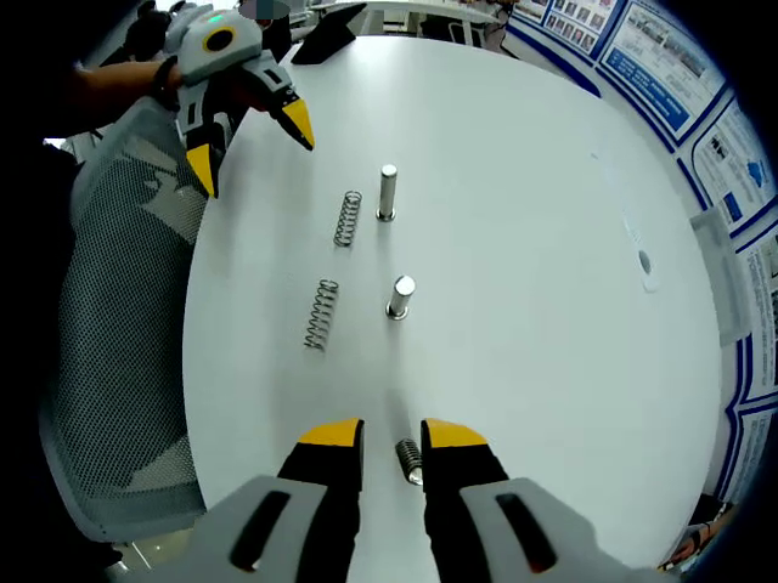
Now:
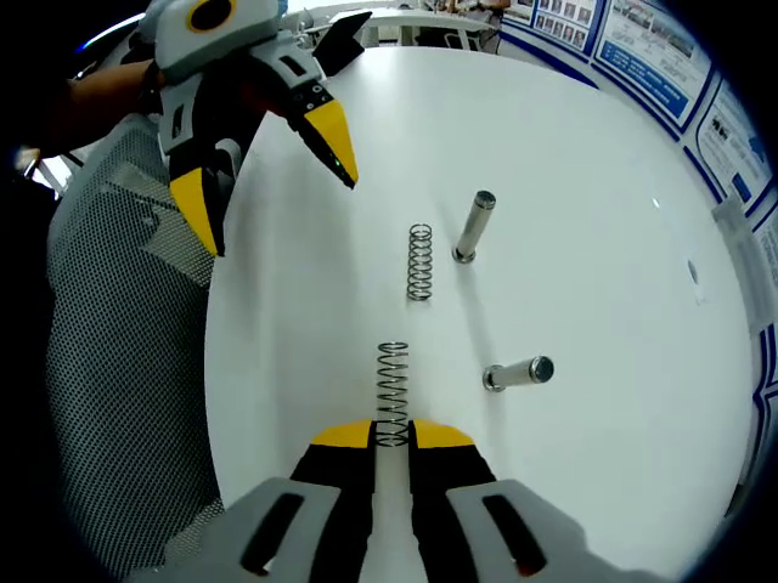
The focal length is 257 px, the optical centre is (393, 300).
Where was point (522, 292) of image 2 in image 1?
[429, 246]
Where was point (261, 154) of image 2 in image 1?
[247, 131]
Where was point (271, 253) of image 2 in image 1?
[244, 208]
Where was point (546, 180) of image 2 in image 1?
[482, 162]
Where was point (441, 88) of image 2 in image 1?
[412, 78]
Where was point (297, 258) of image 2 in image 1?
[262, 212]
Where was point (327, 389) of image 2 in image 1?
[269, 305]
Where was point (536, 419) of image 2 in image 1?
[429, 349]
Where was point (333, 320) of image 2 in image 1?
[280, 256]
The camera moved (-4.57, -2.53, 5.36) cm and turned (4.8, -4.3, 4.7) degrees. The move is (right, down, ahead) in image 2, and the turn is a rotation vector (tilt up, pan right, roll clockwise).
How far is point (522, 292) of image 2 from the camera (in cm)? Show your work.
Same point in image 1: (429, 246)
Lens distortion: too large to triangulate
Depth ≈ 16.4 cm
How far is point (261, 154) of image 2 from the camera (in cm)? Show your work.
Same point in image 1: (247, 131)
Lens distortion: too large to triangulate
Depth ≈ 22.8 cm
